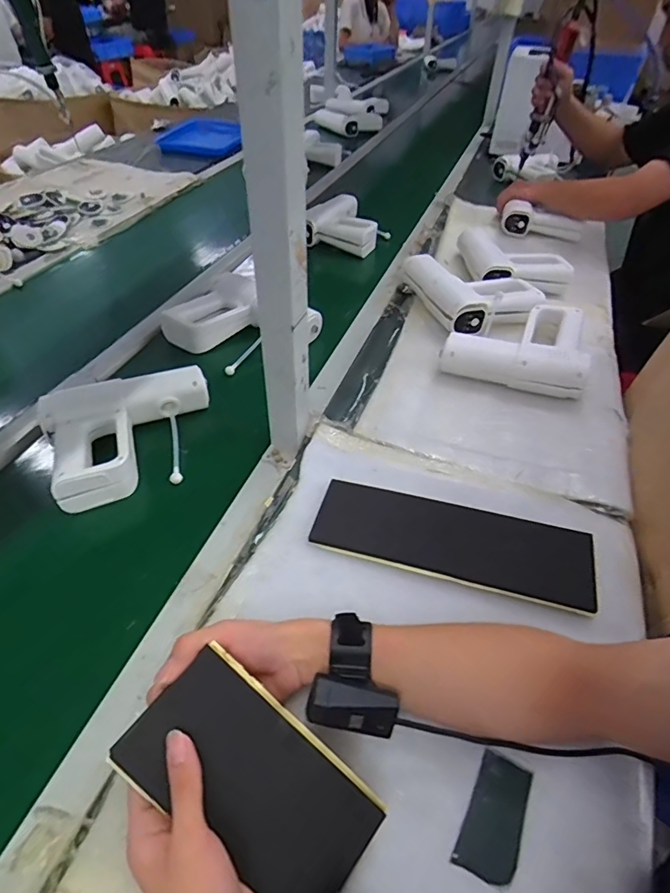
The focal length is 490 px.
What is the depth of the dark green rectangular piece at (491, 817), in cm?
38.2
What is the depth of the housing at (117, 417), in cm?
63.2
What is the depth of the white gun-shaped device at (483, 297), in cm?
89.4
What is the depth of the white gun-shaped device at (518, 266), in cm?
100.0
